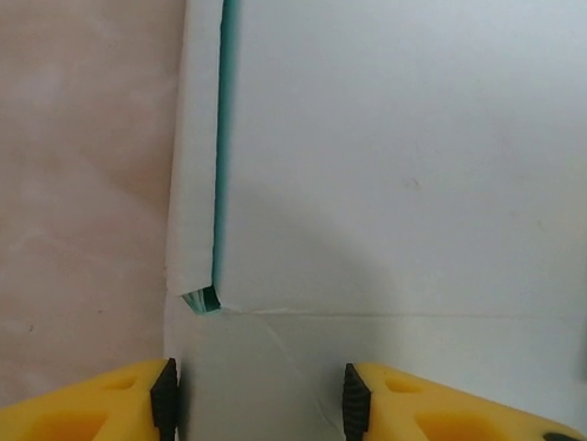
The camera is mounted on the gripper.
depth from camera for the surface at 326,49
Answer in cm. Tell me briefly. Estimated at 11.2 centimetres.
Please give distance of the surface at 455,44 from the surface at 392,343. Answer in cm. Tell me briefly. Roughly 7.8 centimetres.
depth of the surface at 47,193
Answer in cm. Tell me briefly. Roughly 11.0 centimetres from the viewpoint.
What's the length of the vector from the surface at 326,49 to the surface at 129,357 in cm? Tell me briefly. Approximately 9.1 centimetres.
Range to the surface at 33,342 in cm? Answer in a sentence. That's 10.7 centimetres.
